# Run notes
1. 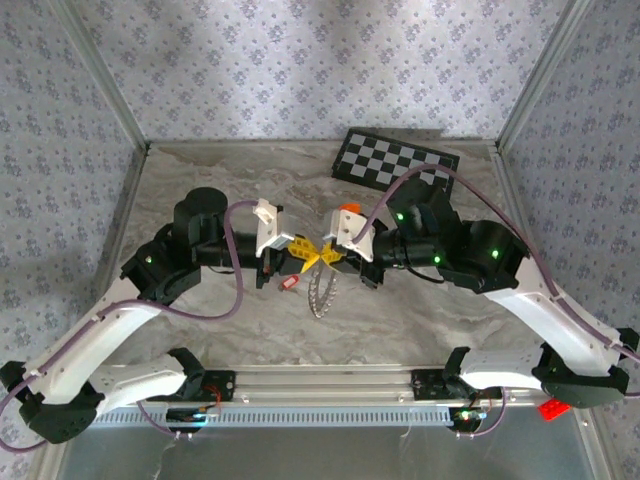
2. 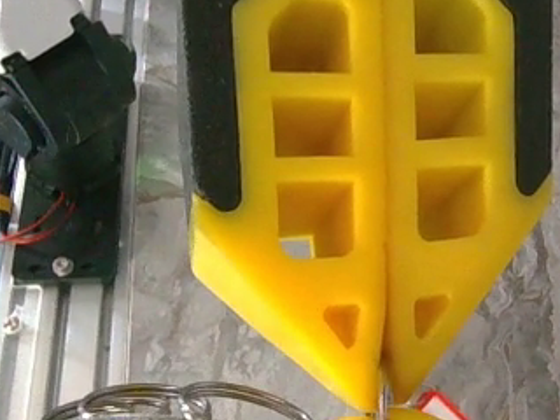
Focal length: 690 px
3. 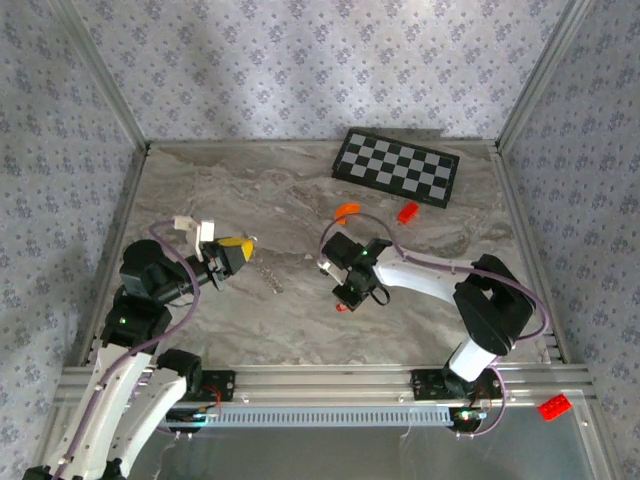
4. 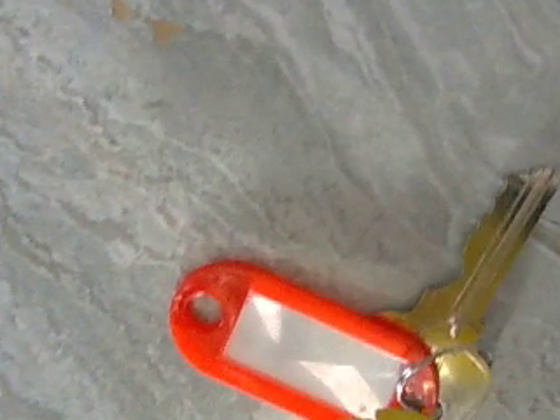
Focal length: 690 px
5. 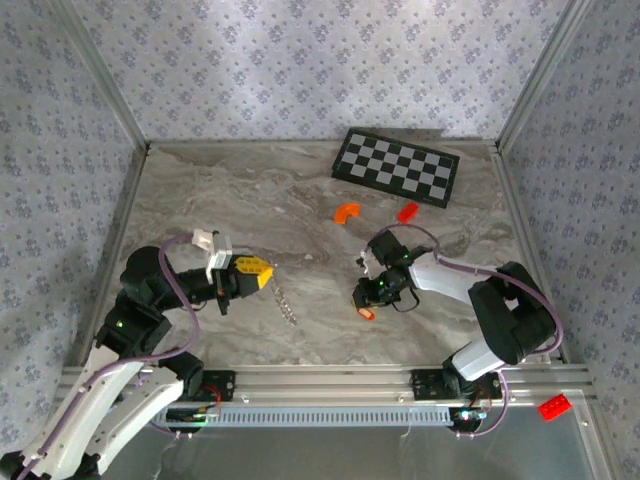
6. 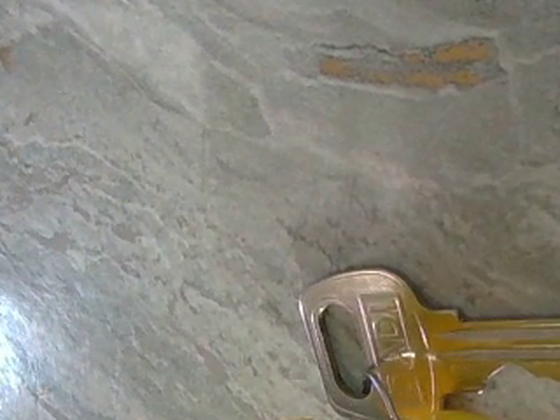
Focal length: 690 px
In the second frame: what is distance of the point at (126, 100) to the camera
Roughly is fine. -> 0.47 m
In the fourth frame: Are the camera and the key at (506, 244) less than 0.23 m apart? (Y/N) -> Y
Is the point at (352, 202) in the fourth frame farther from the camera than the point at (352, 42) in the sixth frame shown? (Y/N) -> Y
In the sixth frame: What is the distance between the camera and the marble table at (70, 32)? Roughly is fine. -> 0.11 m
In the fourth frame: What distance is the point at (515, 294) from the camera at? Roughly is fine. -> 0.11 m
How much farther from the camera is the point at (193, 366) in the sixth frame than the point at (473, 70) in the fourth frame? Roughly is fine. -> 0.02 m
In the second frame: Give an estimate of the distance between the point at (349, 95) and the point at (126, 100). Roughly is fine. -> 0.40 m
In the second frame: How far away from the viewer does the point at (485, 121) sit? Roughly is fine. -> 0.09 m
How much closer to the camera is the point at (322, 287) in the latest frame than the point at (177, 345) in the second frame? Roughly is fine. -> 0.39 m
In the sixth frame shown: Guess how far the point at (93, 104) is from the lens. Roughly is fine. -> 0.12 m
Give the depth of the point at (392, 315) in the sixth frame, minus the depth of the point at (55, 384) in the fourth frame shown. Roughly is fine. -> -0.04 m
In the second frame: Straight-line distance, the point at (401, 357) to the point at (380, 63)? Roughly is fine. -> 0.04 m
